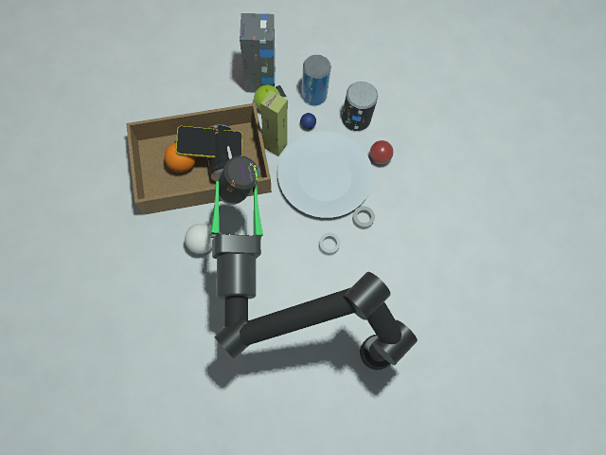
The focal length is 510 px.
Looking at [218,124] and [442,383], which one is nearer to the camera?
[442,383]

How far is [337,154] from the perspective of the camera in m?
1.253

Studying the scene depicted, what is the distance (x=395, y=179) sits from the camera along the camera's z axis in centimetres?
124.2

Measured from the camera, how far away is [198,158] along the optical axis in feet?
4.062

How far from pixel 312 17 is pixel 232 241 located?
76.0 cm

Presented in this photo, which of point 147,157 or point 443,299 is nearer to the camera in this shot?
point 443,299

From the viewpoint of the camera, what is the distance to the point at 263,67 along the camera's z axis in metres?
1.209

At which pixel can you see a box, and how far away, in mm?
(258, 50), 1151 mm

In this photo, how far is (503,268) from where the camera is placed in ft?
3.865

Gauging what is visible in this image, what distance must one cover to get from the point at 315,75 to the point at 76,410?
885mm

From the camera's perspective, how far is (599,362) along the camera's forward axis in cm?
111.6

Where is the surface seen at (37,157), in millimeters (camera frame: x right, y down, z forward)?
(-633, -166, 1227)

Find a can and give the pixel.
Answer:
(315, 79)

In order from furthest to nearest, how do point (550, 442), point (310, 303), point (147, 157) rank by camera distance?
point (147, 157)
point (550, 442)
point (310, 303)

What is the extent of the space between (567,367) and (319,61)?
0.875 m

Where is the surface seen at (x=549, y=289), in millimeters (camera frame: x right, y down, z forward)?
(558, 140, 1166)

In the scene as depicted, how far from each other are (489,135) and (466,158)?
3.66 inches

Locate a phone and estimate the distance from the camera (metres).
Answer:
[204,141], 1.176 metres

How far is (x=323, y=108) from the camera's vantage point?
1.299m

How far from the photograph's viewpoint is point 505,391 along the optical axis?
109.0cm
